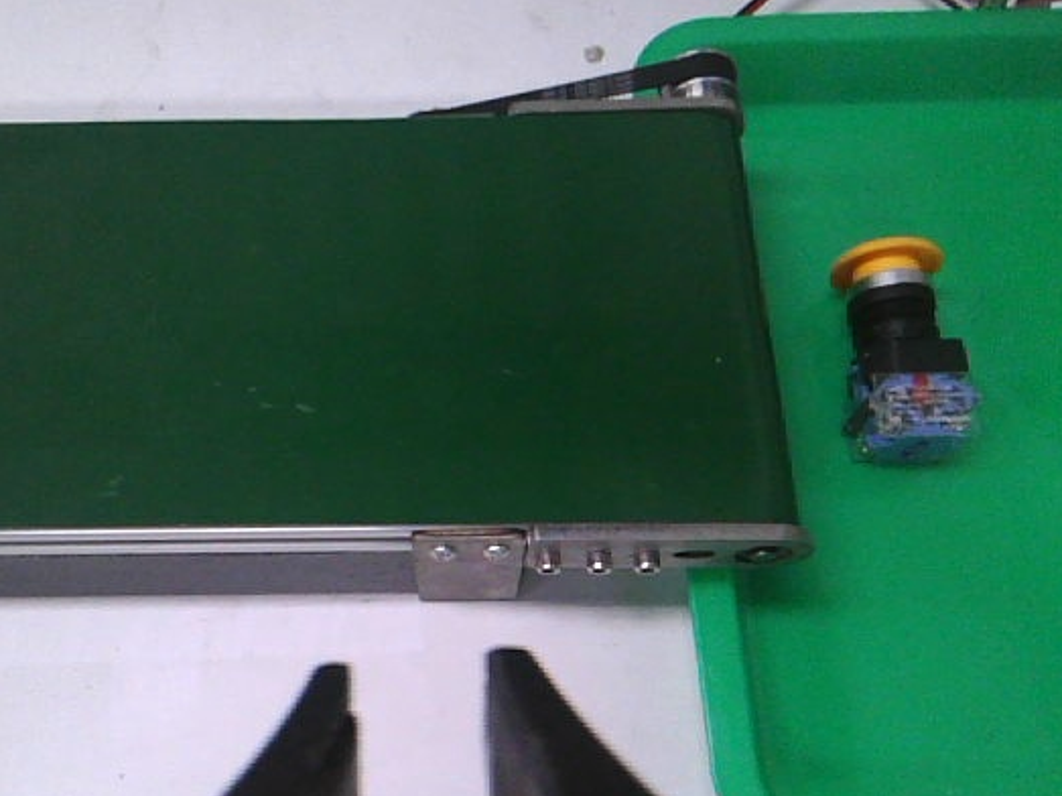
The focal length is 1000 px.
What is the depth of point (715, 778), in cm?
29.5
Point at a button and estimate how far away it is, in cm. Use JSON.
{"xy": [904, 352], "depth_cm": 34.0}
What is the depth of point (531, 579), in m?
0.35
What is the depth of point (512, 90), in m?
0.43
